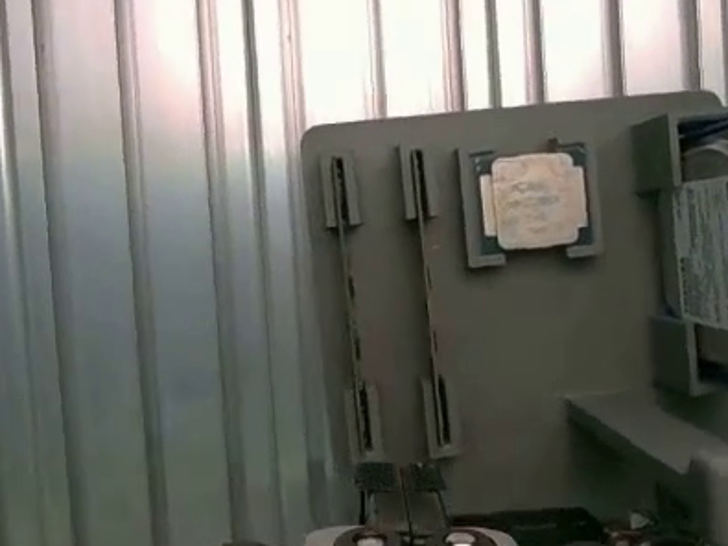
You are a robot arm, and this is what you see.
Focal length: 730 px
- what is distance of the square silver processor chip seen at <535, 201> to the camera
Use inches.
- 13.2 in
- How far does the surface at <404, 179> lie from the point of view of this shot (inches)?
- 12.8 in
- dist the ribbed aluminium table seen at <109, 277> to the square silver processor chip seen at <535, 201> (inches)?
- 8.1 in
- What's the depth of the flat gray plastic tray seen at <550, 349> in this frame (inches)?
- 13.8 in
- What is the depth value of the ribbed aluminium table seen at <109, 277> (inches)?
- 13.9 in
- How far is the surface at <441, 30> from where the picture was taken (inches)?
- 14.0 in
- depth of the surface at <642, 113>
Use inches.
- 13.9 in
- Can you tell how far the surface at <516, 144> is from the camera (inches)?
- 13.7 in
